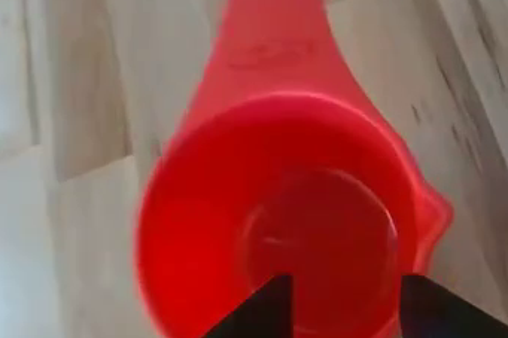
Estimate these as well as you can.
How far from the tips of my gripper is the red measuring cup? Answer: 0.063 m
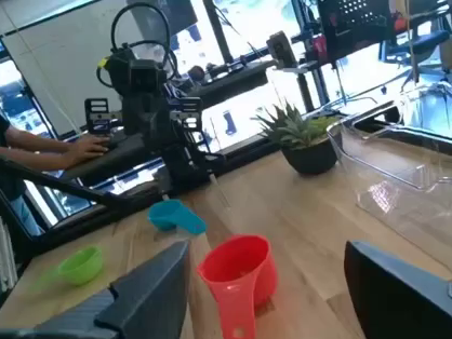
How far from the tips of my gripper is the red cup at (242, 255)? Answer: 0.292 m
